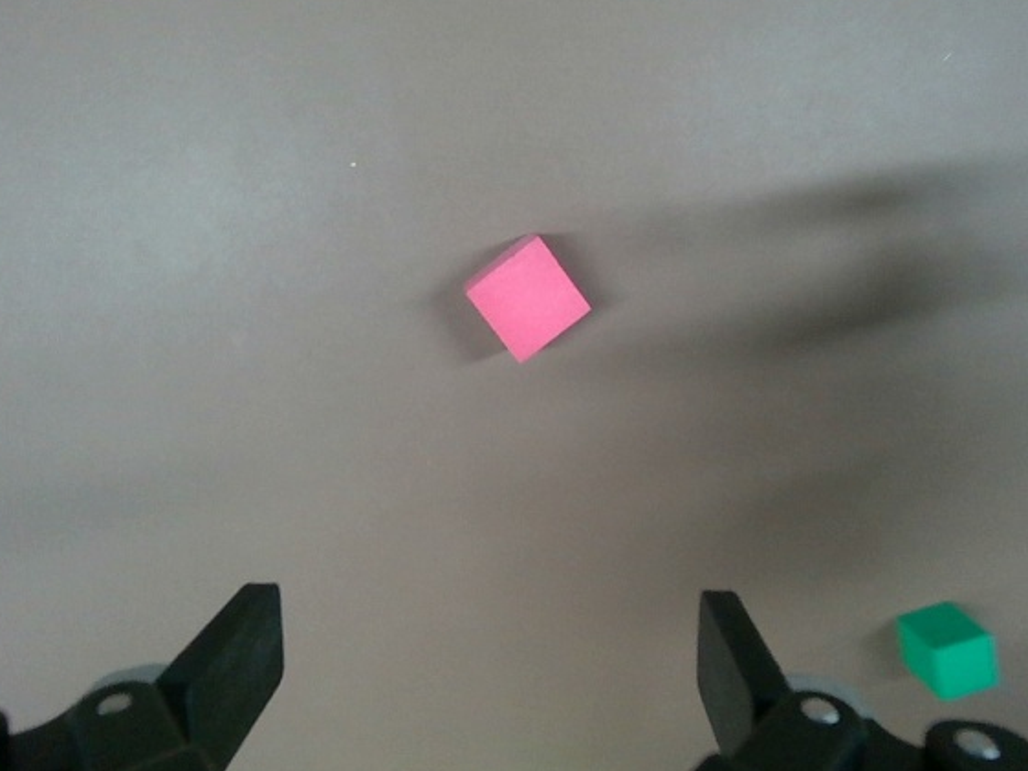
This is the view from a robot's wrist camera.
Looking through the camera, the green cube near (x=946, y=647) is about 560 mm away.
The breadth of the green cube near (x=946, y=647) is about 71 mm.
